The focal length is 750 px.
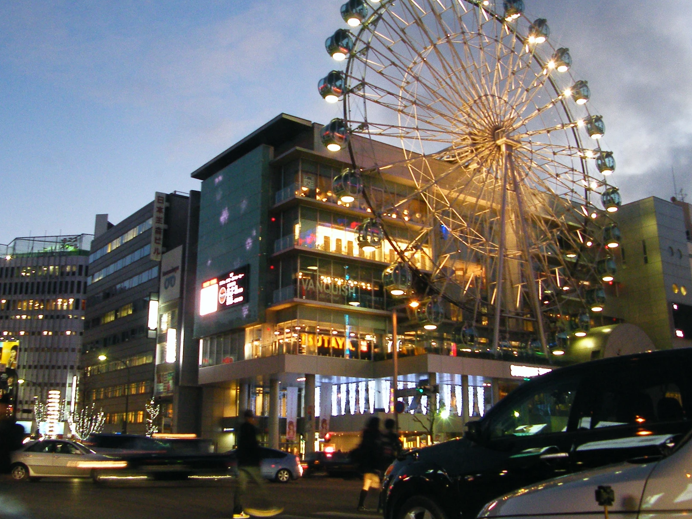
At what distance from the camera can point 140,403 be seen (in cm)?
7366

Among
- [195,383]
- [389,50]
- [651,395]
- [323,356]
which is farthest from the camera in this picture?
[195,383]

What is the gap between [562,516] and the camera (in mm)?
3058

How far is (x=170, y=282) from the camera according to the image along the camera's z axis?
68481 mm

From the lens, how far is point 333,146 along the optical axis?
31994 millimetres

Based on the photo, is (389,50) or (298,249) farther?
(298,249)

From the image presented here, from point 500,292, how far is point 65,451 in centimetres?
1848

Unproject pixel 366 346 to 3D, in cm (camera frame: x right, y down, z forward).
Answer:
(143, 626, 5475)

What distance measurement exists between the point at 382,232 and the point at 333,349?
1858 cm

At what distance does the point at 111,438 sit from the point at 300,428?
27.5 meters

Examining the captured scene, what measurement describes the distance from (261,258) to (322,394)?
10.9 meters

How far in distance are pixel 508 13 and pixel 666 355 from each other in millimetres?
28707

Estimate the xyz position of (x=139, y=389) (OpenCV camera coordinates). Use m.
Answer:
(-20.53, 12.89, 74.65)

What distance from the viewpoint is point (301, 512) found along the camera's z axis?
1439 cm

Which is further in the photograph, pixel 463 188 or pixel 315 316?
pixel 315 316

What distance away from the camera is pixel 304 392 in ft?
179

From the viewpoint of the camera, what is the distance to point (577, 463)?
6.37 meters

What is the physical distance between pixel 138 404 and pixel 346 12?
53.8m

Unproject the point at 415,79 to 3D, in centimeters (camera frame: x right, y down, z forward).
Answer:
(294, -757, 3154)

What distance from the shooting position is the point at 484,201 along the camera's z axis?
40.0 meters

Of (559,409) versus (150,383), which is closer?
(559,409)

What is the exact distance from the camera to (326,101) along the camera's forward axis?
105 feet

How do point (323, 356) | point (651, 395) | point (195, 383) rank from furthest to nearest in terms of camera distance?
point (195, 383), point (323, 356), point (651, 395)
